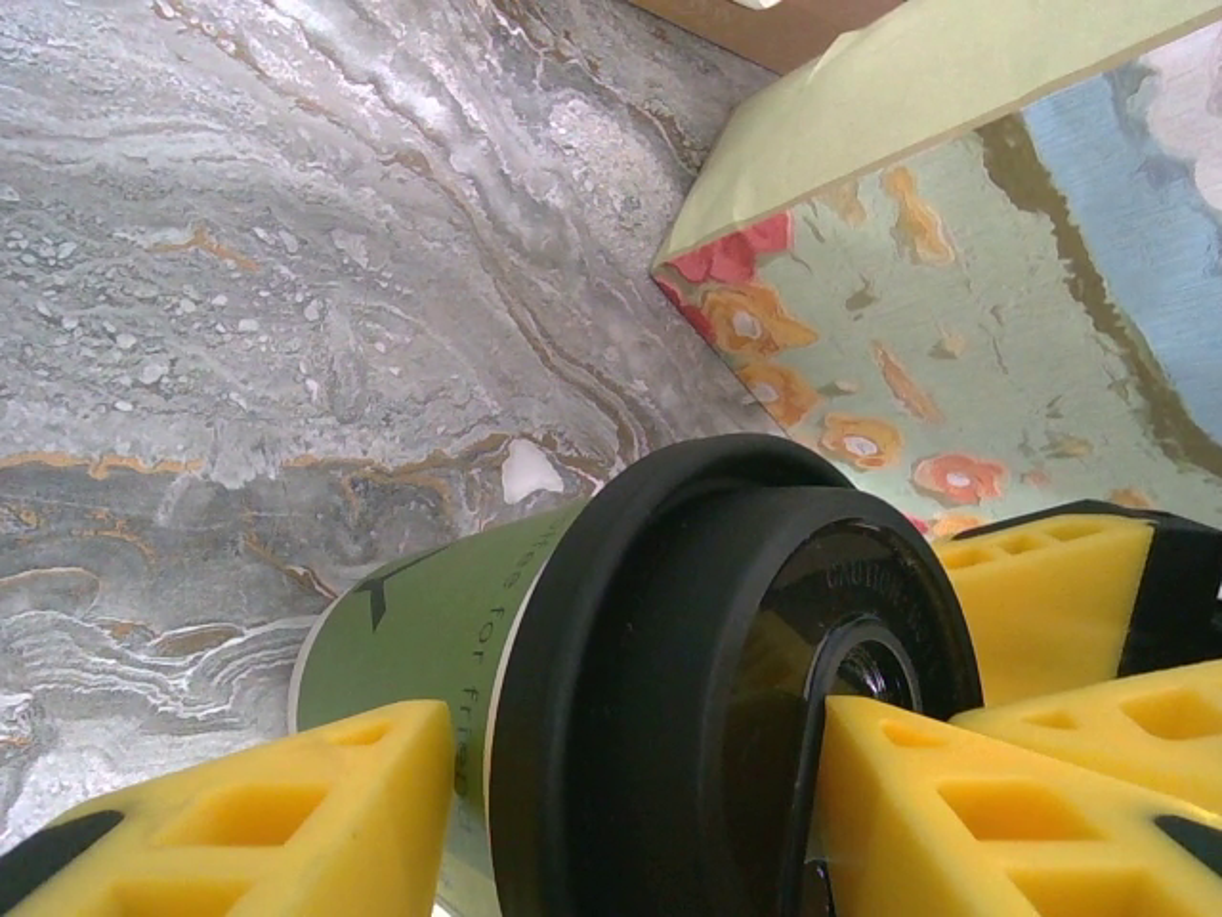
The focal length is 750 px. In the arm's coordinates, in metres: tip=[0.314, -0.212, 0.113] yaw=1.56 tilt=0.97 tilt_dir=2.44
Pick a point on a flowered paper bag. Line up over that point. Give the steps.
Flowered paper bag: pixel (955, 287)
Going straight down, the gripper lands at: (630, 741)
Offset right in the picture ~ 0.141 m
Offset up in the picture ~ 0.114 m
Picture right, in the arm's axes = (cos(yaw), sin(yaw)) = (cos(1.56), sin(1.56)) = (0.011, 1.000)
Picture up, in the arm's axes = (-sin(yaw), cos(yaw)) = (-1.000, 0.011)
Move = offset right * picture right + offset up * picture up = 0.141 * (0.011, 1.000) + 0.114 * (-1.000, 0.011) = (-0.112, 0.142) m
New position = tip + move = (0.314, -0.212) + (-0.112, 0.142) = (0.202, -0.070) m
Distance to move = sqrt((-0.112)**2 + 0.142**2) = 0.181 m
Lined up before moving (within 0.02 m)? 0.181 >= 0.02, so no
